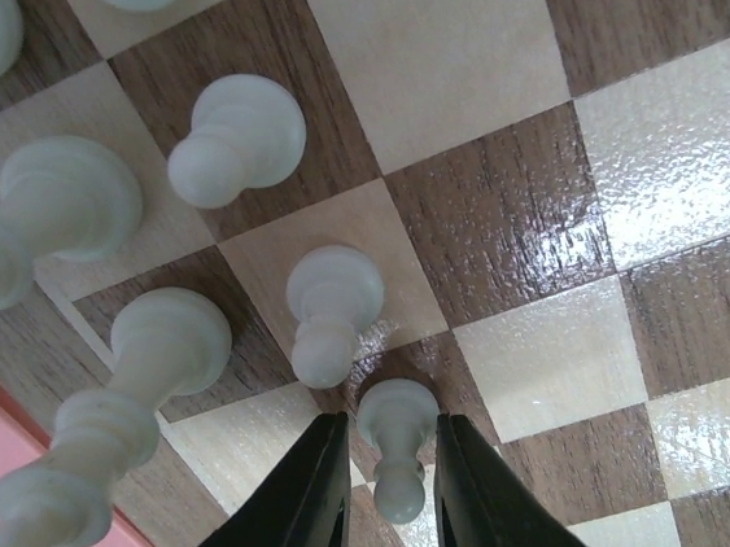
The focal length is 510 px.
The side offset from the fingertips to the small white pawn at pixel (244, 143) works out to 1.8 cm left.
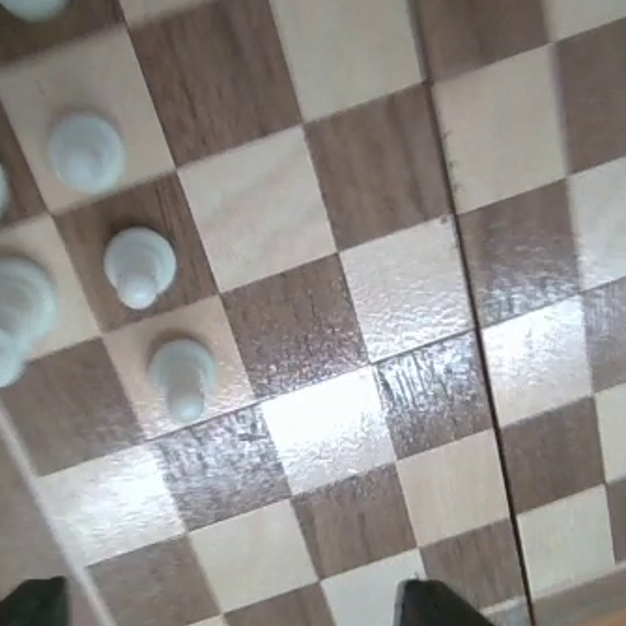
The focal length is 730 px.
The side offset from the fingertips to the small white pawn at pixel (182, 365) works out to 1.3 cm left.
